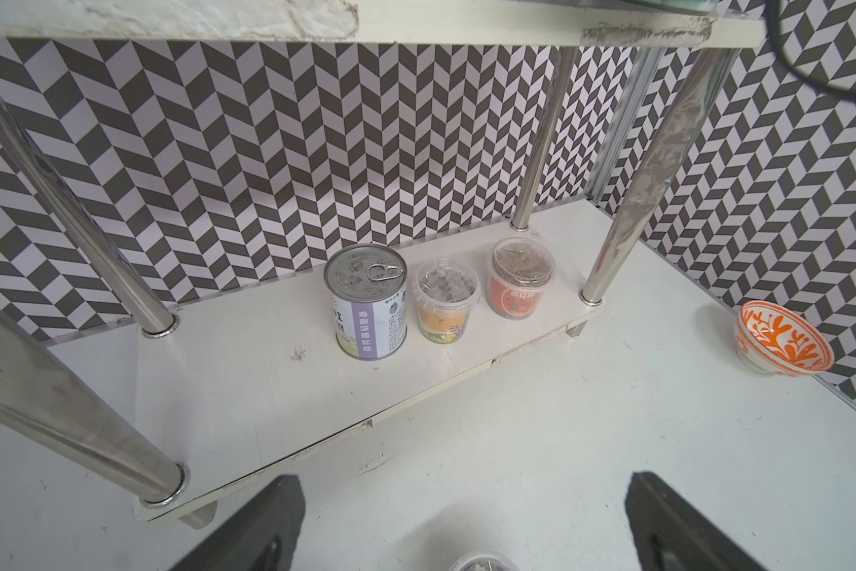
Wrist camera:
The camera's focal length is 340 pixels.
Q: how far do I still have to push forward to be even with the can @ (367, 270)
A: 226 millimetres
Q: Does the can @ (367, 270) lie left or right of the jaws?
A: left
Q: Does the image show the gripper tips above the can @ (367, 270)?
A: no
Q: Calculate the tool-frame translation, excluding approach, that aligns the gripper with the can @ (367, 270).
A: 75 millimetres to the left, then 41 millimetres down
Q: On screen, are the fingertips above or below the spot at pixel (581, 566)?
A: above
